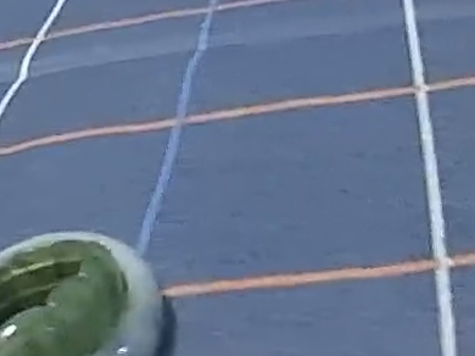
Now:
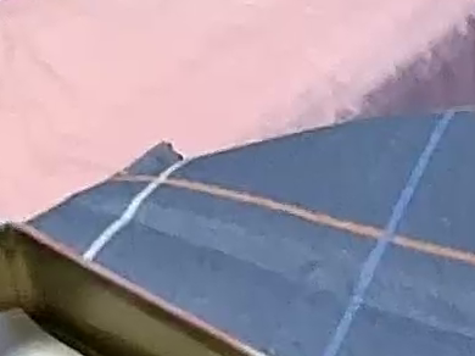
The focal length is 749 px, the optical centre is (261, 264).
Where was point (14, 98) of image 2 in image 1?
out of view
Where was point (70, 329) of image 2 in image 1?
out of view
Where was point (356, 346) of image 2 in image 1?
out of view
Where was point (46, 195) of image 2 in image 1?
out of view
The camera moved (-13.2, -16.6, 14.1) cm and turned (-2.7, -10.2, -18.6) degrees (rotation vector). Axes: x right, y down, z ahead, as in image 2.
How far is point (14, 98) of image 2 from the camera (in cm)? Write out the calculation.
Same point in image 1: out of view, so can't triangulate
Estimated depth ≈ 64.8 cm
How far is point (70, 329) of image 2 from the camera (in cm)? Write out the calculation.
Same point in image 1: out of view, so can't triangulate
Estimated depth ≈ 22.6 cm
